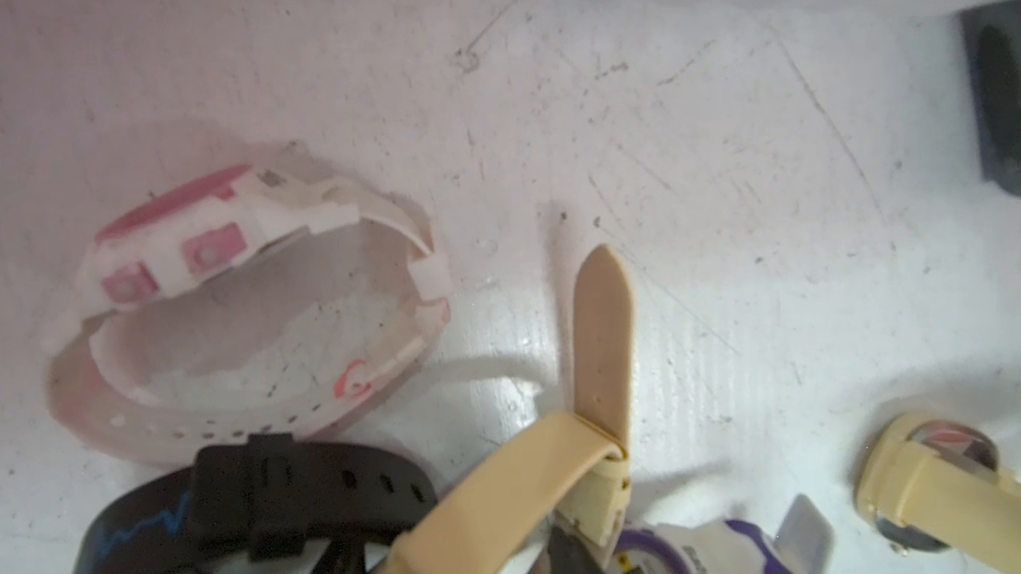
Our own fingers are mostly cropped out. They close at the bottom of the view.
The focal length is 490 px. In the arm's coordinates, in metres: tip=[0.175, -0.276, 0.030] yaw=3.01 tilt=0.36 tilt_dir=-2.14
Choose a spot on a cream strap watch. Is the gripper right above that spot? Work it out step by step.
Cream strap watch: pixel (198, 232)
Going straight down, the gripper lands at: (453, 563)
Gap right in the image ≈ -0.038 m
Gap up in the image ≈ 0.061 m
Image right, in the arm's axes = (cos(yaw), sin(yaw)) = (cos(3.01), sin(3.01)) = (-0.991, 0.131)
Image up, in the arm's axes = (-sin(yaw), cos(yaw)) = (-0.131, -0.991)
Move = gap right × image right + gap up × image up = -0.038 × (-0.991, 0.131) + 0.061 × (-0.131, -0.991) = (0.030, -0.065) m
Goal = tip + move = (0.175, -0.276) + (0.030, -0.065) = (0.205, -0.341) m
Length of the move = √(0.030² + (-0.065)²) = 0.072 m
Lined up (within 0.02 m)? 0.072 ≥ 0.02, so no
